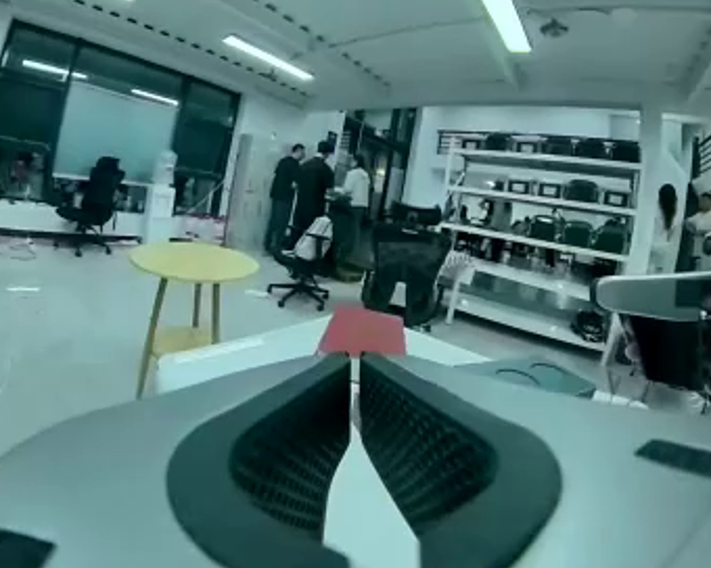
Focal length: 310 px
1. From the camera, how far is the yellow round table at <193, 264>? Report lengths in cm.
Its depth is about 134 centimetres.
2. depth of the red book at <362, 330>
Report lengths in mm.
723 millimetres, roughly.
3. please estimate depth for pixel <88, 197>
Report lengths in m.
Roughly 2.99 metres from the viewpoint.
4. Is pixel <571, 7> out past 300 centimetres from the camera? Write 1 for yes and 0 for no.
0
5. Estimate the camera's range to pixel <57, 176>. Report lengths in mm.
The camera is 2906 millimetres from pixel <57, 176>.
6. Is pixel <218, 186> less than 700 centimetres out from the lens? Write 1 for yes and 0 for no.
1
